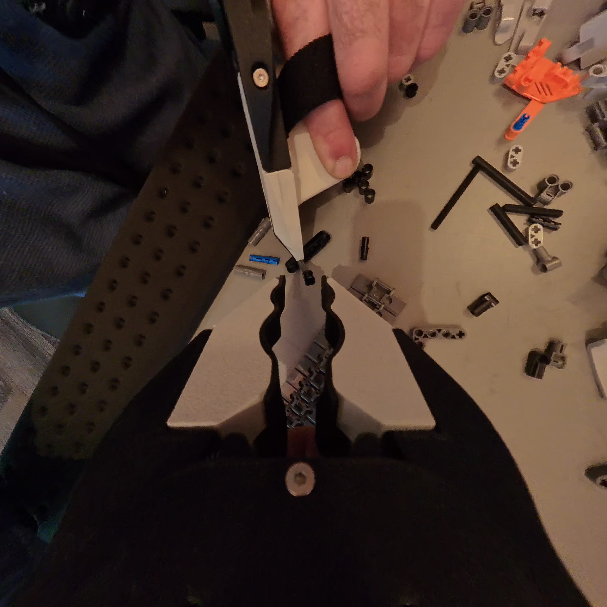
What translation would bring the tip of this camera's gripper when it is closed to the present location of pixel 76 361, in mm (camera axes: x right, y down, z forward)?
(-191, 63, 61)

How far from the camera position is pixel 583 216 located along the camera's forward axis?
155 mm

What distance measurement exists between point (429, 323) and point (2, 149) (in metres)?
0.309

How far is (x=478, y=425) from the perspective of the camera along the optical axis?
63mm

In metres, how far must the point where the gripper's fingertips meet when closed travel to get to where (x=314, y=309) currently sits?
0.044

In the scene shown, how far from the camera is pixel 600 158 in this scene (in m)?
0.154

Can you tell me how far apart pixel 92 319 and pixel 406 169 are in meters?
0.272

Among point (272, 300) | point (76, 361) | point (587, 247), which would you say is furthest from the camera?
point (76, 361)

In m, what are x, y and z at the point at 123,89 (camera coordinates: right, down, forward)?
(-0.145, -0.172, 0.205)

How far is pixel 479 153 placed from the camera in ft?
0.557

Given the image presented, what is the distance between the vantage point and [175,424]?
0.206 feet

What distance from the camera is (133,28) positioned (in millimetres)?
206

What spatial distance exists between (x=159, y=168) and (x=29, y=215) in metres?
0.099

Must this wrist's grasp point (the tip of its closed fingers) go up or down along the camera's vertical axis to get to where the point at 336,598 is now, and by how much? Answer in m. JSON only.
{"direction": "down", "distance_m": 0.057}

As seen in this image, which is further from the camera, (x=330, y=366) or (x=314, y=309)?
(x=314, y=309)

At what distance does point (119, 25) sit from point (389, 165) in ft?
0.770

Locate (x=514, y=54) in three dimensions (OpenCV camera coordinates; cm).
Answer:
(13.5, -15.9, 16.2)

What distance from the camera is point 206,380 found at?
7.4 cm

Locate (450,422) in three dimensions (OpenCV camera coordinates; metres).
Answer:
(0.037, 0.030, 0.064)

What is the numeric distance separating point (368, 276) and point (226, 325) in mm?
119

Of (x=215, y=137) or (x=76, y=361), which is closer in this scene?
(x=215, y=137)

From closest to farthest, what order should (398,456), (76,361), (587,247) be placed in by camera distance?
(398,456)
(587,247)
(76,361)

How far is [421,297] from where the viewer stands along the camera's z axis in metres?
0.175

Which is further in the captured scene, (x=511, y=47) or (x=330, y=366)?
(x=511, y=47)

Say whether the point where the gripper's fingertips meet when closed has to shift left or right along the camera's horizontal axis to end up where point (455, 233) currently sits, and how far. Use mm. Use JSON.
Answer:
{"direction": "right", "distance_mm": 102}

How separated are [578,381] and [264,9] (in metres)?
0.244

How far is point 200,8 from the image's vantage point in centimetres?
39.2
